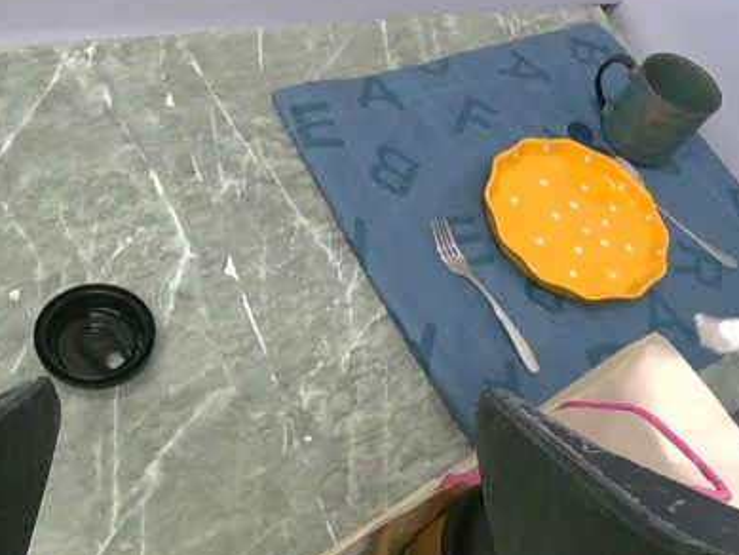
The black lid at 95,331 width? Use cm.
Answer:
It's about 8.8 cm across.
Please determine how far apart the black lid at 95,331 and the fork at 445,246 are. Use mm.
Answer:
Best guess: 327 mm.
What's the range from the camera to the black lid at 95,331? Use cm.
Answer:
About 58.1 cm.
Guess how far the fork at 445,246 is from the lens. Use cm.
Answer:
69.7 cm.
